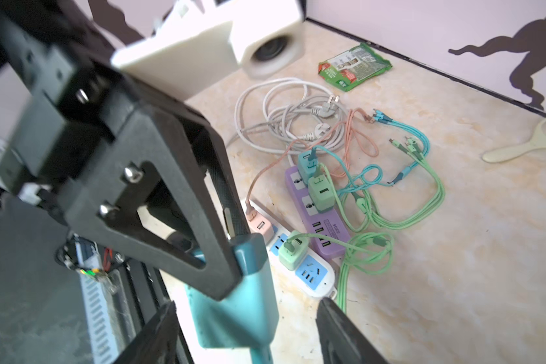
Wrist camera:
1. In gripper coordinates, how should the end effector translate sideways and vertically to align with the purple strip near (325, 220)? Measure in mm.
right: 127 millimetres / down: 113 millimetres
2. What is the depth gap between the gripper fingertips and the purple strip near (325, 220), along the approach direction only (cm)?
approximately 22.2 centimetres
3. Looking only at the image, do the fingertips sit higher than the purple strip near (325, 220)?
no
